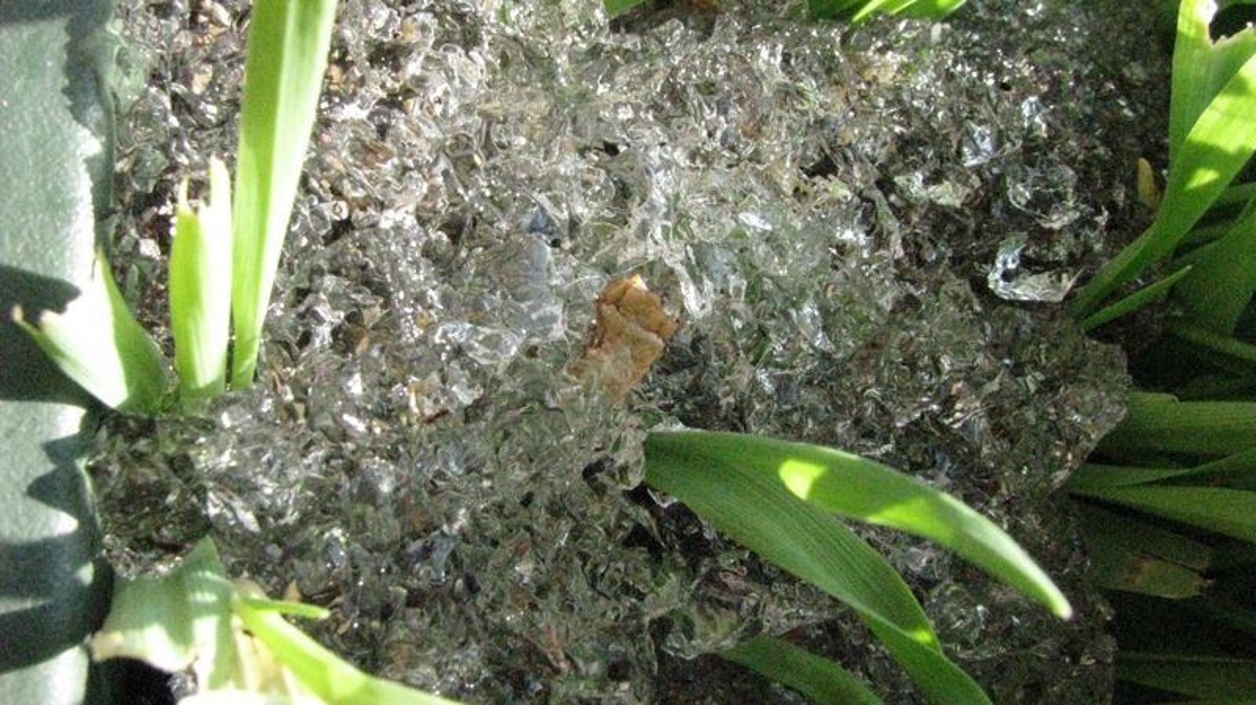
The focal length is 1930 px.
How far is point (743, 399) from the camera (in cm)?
68.3
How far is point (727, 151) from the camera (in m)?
0.709
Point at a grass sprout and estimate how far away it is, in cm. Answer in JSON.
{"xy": [201, 291], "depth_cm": 54.5}
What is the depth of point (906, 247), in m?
0.738
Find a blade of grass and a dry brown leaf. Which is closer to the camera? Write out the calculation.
Blade of grass: pixel (873, 501), depth ≈ 56.0 cm
Dry brown leaf: pixel (625, 336), depth ≈ 65.9 cm
Compare the depths: 56.0 < 65.9
Closer: blade of grass
